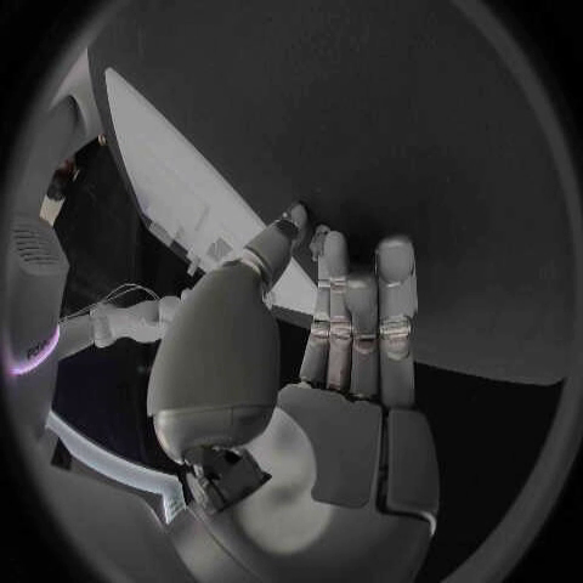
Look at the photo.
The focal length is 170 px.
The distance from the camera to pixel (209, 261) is 13 inches.
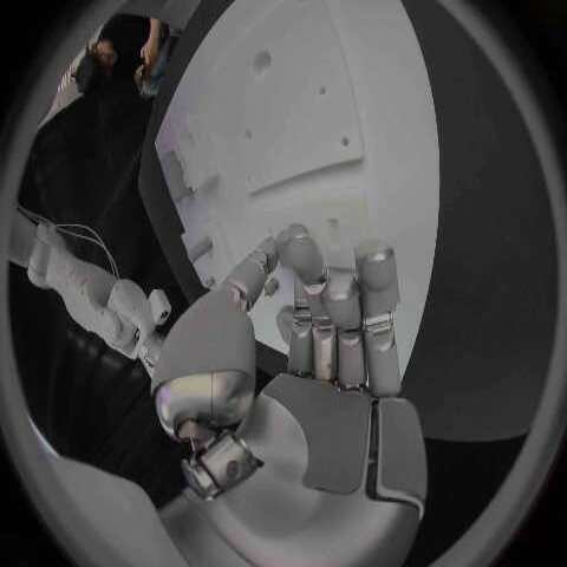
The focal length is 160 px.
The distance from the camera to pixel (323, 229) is 5 inches.
